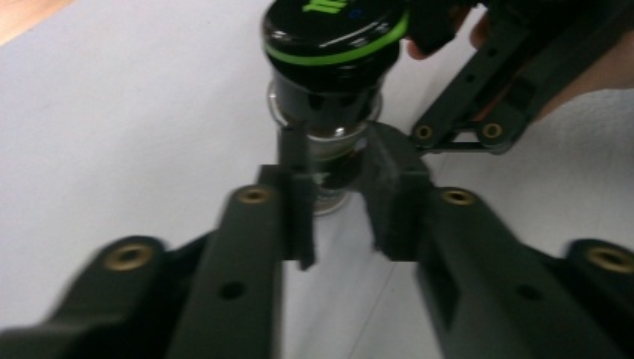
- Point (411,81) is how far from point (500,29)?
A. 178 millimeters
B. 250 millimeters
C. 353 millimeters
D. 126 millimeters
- D.
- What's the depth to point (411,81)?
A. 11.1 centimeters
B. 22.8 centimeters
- B.
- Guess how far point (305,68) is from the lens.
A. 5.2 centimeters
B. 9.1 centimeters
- B.
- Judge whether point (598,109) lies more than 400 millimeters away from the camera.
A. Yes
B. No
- B.
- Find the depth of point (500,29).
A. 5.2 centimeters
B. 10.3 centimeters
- B.
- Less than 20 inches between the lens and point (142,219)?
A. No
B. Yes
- B.
